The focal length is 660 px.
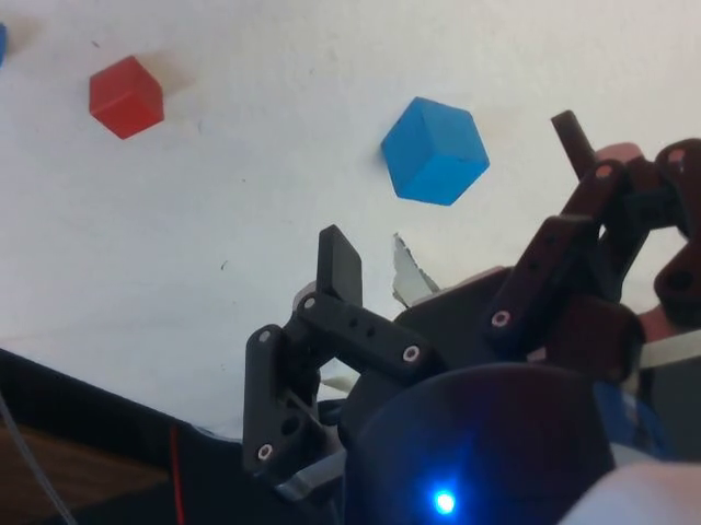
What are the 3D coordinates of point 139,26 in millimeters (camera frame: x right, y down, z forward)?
(-116, -135, 365)

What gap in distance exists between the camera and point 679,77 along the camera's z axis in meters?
0.50

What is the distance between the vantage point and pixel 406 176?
45.7cm

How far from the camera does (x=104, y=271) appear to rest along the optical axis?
556 mm

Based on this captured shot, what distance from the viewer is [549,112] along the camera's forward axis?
50.0 cm

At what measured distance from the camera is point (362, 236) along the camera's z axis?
59.2cm

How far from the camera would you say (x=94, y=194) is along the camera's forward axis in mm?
472

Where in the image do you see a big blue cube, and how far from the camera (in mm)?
(434,149), 433 mm

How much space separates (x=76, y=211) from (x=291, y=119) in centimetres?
17.3

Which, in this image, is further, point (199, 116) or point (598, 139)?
point (598, 139)

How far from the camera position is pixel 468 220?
0.61m

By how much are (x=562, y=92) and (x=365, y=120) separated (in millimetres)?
146

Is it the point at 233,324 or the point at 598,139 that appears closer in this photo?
the point at 598,139

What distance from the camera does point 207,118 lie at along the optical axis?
1.420 feet

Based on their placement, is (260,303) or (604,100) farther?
(260,303)

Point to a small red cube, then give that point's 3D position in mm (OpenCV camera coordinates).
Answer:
(127, 96), at (-123, -98, 368)

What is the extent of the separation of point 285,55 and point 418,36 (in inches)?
3.26

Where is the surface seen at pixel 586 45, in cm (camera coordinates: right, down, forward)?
(15.6, -15.3, 44.8)

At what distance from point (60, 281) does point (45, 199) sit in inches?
4.30
